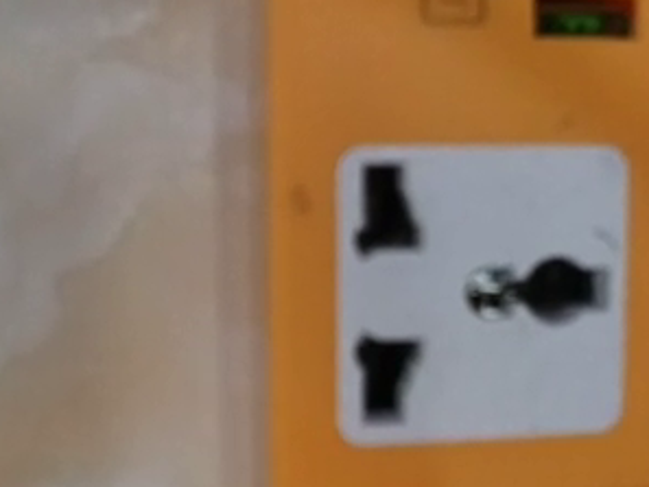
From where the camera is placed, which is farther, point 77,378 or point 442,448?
point 77,378

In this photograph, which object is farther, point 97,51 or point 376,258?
point 97,51

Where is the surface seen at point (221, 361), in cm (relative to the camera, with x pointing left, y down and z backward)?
(1.4, 1.6, -15.4)

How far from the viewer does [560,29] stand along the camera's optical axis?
0.125m

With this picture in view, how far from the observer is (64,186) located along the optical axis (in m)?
0.148

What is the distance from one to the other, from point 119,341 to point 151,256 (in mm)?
13

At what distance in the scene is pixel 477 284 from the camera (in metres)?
0.125

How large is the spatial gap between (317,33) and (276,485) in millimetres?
51

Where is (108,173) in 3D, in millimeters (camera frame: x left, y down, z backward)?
(29, -9, -149)

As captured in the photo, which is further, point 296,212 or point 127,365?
point 127,365

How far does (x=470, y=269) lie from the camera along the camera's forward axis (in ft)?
0.409

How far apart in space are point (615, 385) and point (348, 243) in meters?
0.036

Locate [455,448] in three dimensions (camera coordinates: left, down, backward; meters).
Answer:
(-0.015, 0.024, -0.127)

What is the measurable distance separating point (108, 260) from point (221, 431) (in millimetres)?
28

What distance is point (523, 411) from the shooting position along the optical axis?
127mm

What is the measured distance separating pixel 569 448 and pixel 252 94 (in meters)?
0.062

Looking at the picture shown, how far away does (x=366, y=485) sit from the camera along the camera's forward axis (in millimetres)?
126

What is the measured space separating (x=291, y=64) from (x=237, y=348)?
49mm

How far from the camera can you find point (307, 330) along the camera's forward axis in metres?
0.123

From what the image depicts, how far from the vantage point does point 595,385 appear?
128 millimetres

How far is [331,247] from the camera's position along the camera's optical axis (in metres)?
0.122
